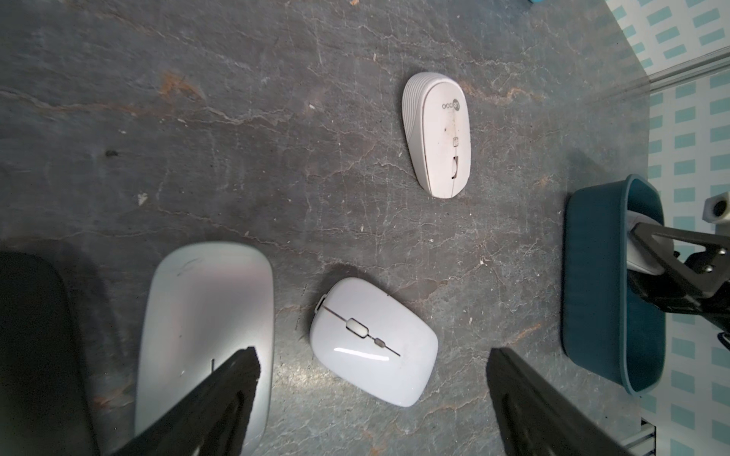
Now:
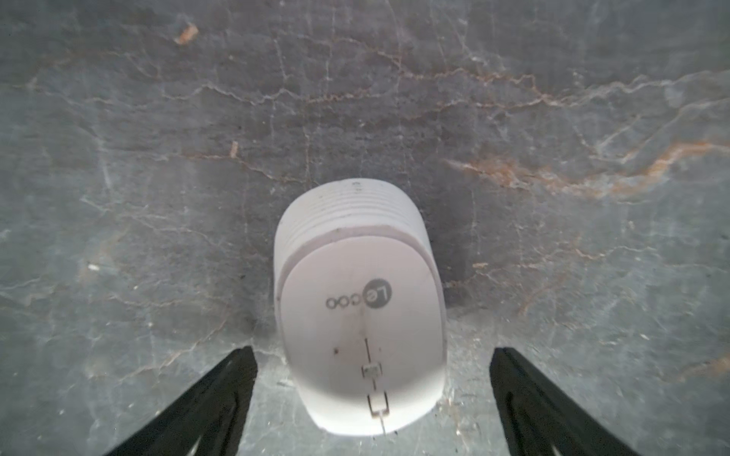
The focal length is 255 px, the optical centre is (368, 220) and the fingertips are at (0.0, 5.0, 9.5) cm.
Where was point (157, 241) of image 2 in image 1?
[343, 96]
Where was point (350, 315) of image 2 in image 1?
[449, 112]
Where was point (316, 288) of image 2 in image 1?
[439, 98]
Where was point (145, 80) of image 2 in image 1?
[338, 16]
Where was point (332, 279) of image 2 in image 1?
[443, 96]
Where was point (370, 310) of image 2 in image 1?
[455, 111]
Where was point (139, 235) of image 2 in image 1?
[335, 92]
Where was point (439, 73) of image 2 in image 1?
[442, 42]
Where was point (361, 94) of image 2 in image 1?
[419, 44]
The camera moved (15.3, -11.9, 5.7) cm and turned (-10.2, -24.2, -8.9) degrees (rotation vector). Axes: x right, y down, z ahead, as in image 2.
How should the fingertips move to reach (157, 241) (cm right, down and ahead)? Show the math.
Match in image 1: (343, 96)
Lens distortion: small
Without the rotation = (343, 96) rotated by (10.2, 24.2, 8.9) degrees = (486, 28)
Shift in x = 486 - 157 = 329 px
Pixels from centre = 486 - 368 = 118 px
Depth = (focal length · move right - pixels from centre · move ahead) / shift = (255 · 15.3 - 118 · 5.7) / 329 = (3901.5 - 672.6) / 329 = 3228.9 / 329 = 9.8 cm
Right of the camera = (x - centre x) · depth / focal length = (157 - 368) · 9.8 / 255 = -8.1 cm
Down from the camera = (y - centre y) · depth / focal length = (241 - 220) · 9.8 / 255 = 0.8 cm
From the fingertips = (right, down, depth) - fingertips = (-8.1, 0.8, 9.8) - (0.0, 5.0, 9.5) = (-8.1, -4.2, 0.3) cm
Is that point where the fingertips would close? no
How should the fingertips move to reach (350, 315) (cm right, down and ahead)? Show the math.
Match in image 1: (449, 112)
Lens distortion: small
Without the rotation = (449, 112) rotated by (10.2, 24.2, 8.9) degrees = (648, 37)
Shift in x = 648 - 350 = 298 px
Pixels from centre = 648 - 368 = 280 px
Depth = (focal length · move right - pixels from centre · move ahead) / shift = (255 · 15.3 - 280 · 5.7) / 298 = (3901.5 - 1596) / 298 = 2305.5 / 298 = 7.7 cm
Right of the camera ≈ -0.5 cm
Down from the camera ≈ 2.7 cm
From the fingertips = (right, down, depth) - fingertips = (-0.5, 2.7, 7.7) - (0.0, 5.0, 9.5) = (-0.5, -2.3, -1.8) cm
Is that point where the fingertips would close? no
